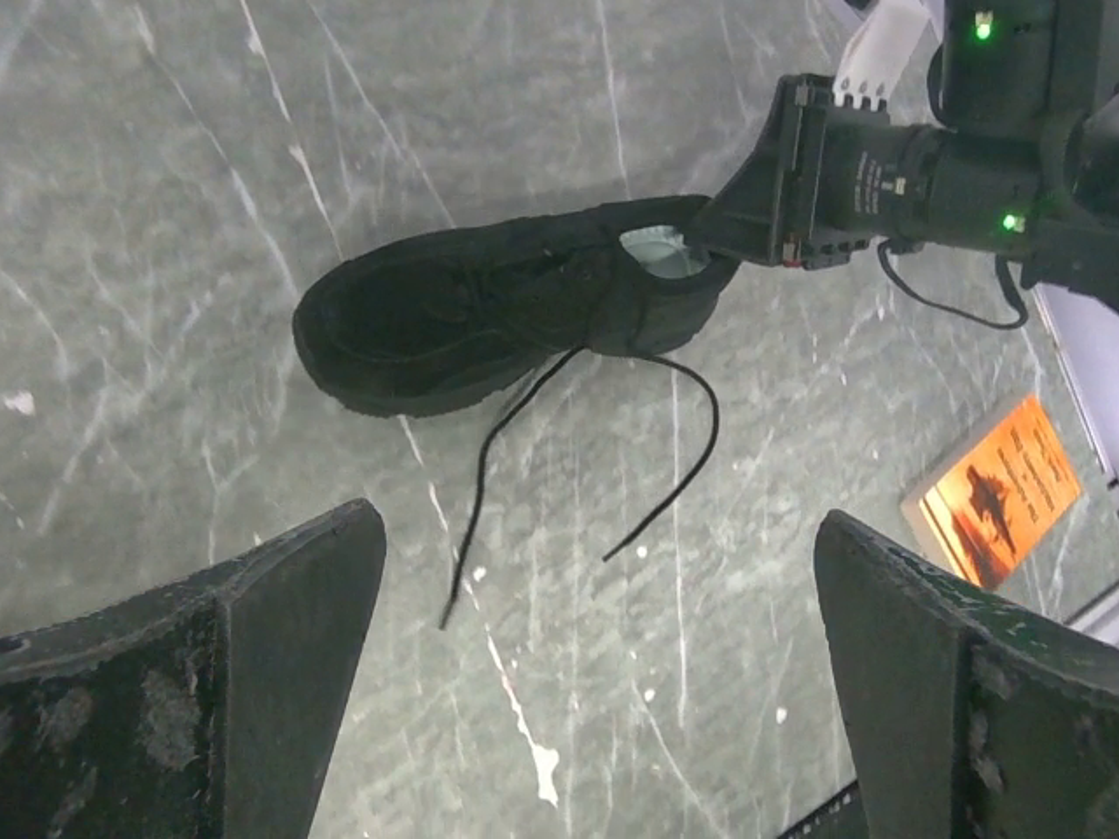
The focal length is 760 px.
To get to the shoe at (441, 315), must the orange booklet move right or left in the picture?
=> Left.
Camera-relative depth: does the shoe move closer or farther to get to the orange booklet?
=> Farther.
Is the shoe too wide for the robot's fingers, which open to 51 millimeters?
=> Yes.
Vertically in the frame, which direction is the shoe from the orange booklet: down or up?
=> Up.
